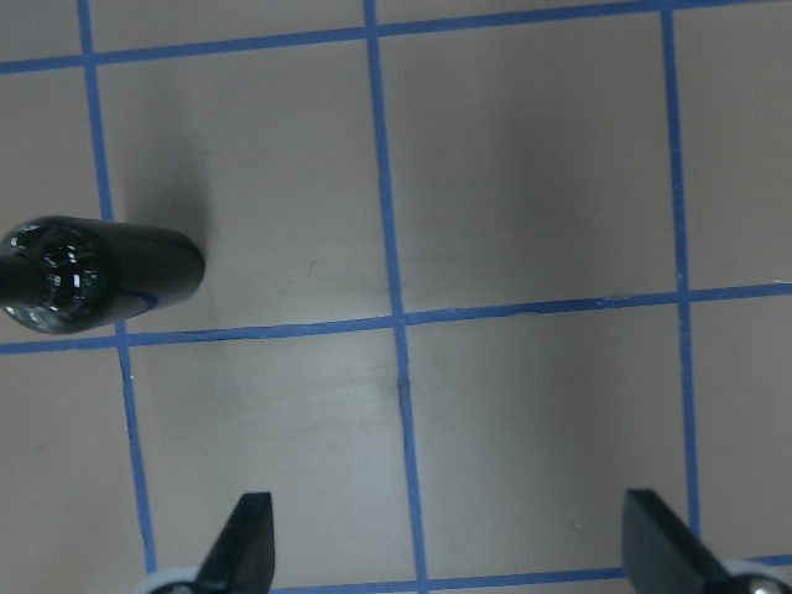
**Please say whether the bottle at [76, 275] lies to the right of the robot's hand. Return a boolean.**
False

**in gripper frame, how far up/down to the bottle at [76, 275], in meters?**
Up: 0.055 m.

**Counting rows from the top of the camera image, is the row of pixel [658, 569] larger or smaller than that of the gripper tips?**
Larger.

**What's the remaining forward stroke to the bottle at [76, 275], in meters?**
0.150 m.

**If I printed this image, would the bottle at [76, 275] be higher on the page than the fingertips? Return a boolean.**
True.

